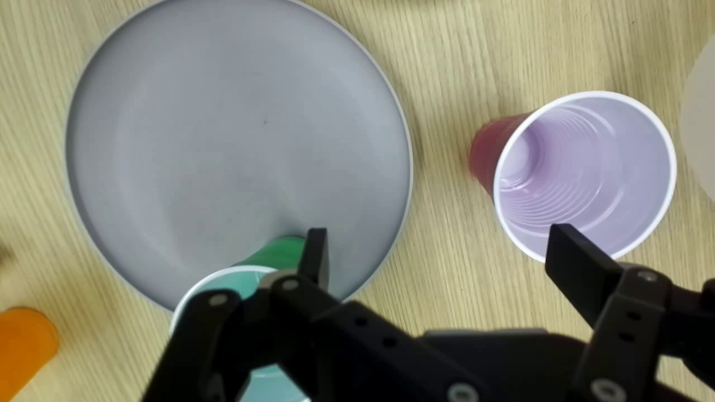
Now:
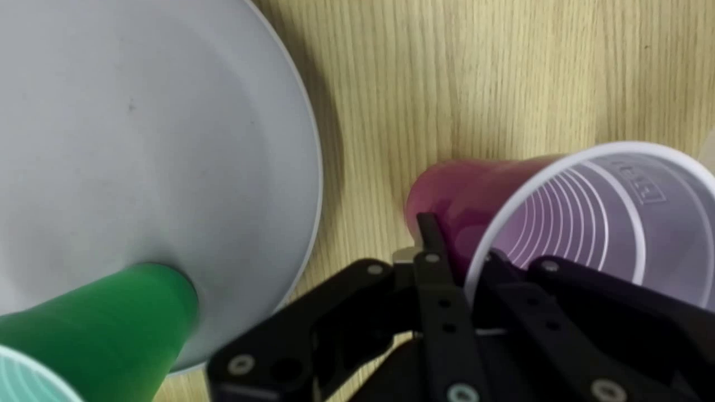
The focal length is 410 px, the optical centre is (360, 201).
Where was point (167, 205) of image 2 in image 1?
[295, 191]
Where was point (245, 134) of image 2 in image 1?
[348, 129]
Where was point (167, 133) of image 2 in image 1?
[291, 137]
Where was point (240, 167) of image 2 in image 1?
[346, 154]
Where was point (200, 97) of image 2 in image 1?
[313, 107]
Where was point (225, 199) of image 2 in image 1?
[337, 180]
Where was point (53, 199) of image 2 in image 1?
[210, 199]
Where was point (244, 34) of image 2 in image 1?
[342, 57]
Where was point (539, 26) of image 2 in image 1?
[553, 19]
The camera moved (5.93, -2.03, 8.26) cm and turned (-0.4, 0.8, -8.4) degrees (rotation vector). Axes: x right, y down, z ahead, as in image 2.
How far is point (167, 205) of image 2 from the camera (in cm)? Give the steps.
In image 1: (295, 191)
Lens distortion: small
Without the rotation = (295, 191) rotated by (0.4, -0.8, 8.4) degrees = (291, 178)
Shift in x = 291 - 167 = 124 px
Pixels from centre = 291 - 360 = -69 px
Depth = (focal length · move right - pixels from centre · move ahead) / shift = (410 · 5.93 - (-69) · 8.26) / 124 = (2431.3 - (-569.94)) / 124 = 3001.24 / 124 = 24.2 cm
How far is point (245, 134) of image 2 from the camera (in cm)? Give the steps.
In image 1: (348, 129)
Lens distortion: small
Without the rotation = (348, 129) rotated by (0.4, -0.8, 8.4) degrees = (353, 125)
Shift in x = 353 - 245 = 108 px
Pixels from centre = 353 - 360 = -7 px
Depth = (focal length · move right - pixels from centre · move ahead) / shift = (410 · 5.93 - (-7) · 8.26) / 108 = (2431.3 - (-57.82)) / 108 = 2489.12 / 108 = 23.0 cm
